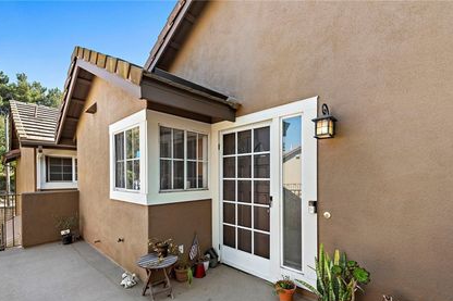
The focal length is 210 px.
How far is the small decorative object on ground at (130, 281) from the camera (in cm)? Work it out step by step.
Edges: (120, 281), (138, 281)
Actual size ≈ 29.9 cm
Size in the image = 138 − 120 = 18 px
Depth = focal length × actual size ÷ size in the image = 210 × 29.9 ÷ 18 = 348.8 cm
